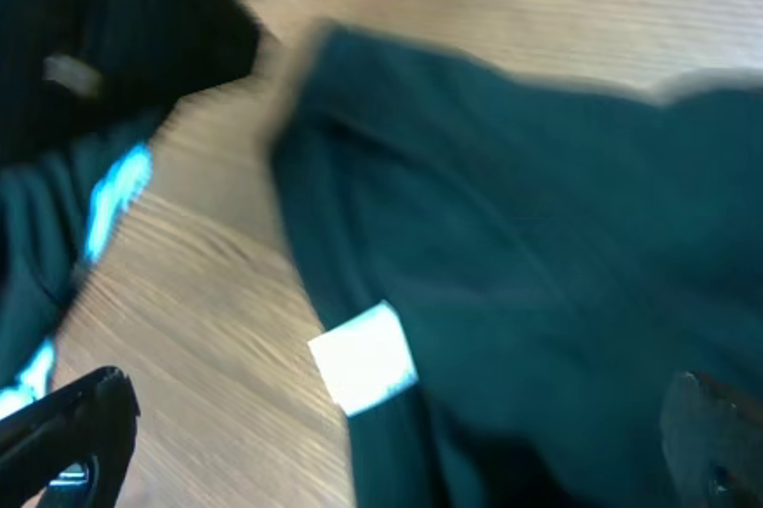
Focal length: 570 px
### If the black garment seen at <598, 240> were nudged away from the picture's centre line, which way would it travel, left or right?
Right

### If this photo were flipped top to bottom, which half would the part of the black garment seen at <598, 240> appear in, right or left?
Right

